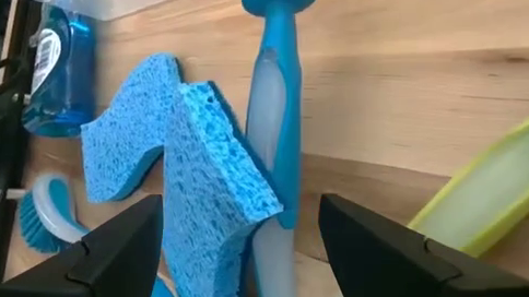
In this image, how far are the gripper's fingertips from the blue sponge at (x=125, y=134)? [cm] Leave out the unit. 14.5
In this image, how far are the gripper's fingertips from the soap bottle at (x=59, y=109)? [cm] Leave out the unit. 22.2
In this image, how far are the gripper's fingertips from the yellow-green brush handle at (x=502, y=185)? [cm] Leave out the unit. 7.3
